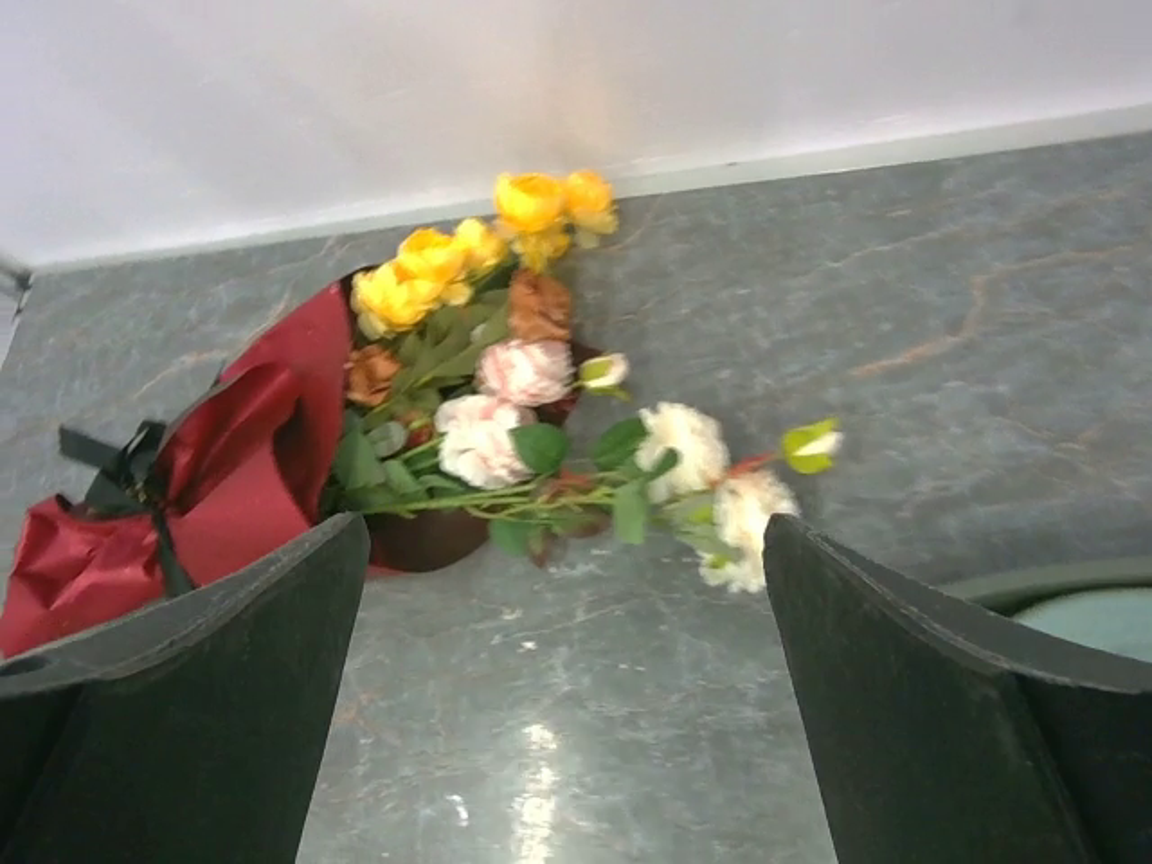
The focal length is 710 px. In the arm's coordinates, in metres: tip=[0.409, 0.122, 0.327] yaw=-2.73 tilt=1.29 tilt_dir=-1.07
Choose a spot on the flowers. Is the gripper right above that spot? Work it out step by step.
Flowers: at (542, 398)
Going straight down, the gripper lands at: (717, 666)
Error right in the image ~ -0.093 m
Error up in the image ~ 0.166 m
Image right, in the arm's axes = (cos(yaw), sin(yaw)) = (cos(-2.73), sin(-2.73)) = (-0.916, -0.400)
Image up, in the arm's axes = (-sin(yaw), cos(yaw)) = (0.400, -0.916)
Move = error right * image right + error up * image up = -0.093 * (-0.916, -0.400) + 0.166 * (0.400, -0.916) = (0.152, -0.115) m
Target = tip + move = (0.409, 0.122) + (0.152, -0.115) = (0.561, 0.007) m
Length of the move = sqrt(0.152**2 + (-0.115)**2) = 0.191 m
Lined up (within 0.02 m)? 0.191 >= 0.02, so no
